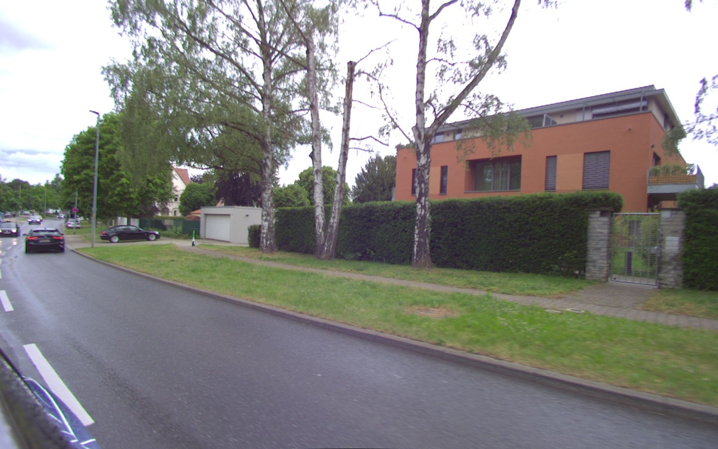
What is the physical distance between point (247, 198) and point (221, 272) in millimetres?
51998

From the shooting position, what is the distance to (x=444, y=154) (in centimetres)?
2955

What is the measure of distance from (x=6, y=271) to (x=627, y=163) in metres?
28.9

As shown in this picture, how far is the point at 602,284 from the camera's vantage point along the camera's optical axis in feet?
33.8

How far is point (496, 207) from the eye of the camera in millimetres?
12996

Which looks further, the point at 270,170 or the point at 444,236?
the point at 270,170

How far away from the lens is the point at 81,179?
31.3 metres

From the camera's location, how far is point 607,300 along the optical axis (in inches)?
307

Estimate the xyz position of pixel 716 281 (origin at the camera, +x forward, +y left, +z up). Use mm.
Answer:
(9215, -8961, -1386)

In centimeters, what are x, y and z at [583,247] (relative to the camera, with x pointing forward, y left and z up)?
(1119, -690, -71)

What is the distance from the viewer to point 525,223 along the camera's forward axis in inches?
487

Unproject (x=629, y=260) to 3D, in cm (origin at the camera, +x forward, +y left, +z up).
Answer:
(1270, -939, -125)

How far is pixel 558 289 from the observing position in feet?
29.5

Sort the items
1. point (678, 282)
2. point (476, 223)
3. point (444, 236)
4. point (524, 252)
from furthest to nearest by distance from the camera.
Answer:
point (444, 236), point (476, 223), point (524, 252), point (678, 282)

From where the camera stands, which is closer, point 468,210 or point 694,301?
point 694,301

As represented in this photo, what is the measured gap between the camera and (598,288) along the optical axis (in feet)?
30.7

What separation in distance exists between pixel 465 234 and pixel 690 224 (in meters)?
6.17

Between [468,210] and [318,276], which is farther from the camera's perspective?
[468,210]

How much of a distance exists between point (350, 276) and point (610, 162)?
18878 mm

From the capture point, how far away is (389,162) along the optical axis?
240 feet

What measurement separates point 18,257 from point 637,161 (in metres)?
33.3

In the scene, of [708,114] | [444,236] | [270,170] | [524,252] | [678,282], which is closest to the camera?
[708,114]

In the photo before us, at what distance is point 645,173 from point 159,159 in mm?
27137
